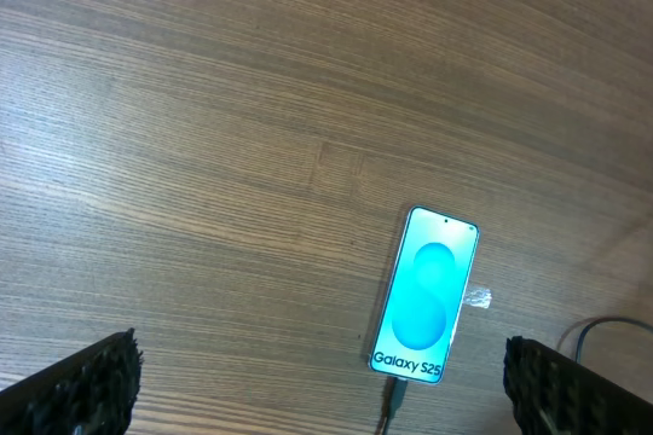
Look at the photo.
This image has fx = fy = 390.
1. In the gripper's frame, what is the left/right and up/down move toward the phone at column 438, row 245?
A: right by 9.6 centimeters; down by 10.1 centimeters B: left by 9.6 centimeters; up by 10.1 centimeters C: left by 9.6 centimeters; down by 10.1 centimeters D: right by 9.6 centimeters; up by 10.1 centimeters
A
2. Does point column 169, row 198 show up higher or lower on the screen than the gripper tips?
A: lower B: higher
B
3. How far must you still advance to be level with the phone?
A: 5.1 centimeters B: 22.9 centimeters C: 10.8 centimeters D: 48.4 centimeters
B
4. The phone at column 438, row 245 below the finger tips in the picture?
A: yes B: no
B
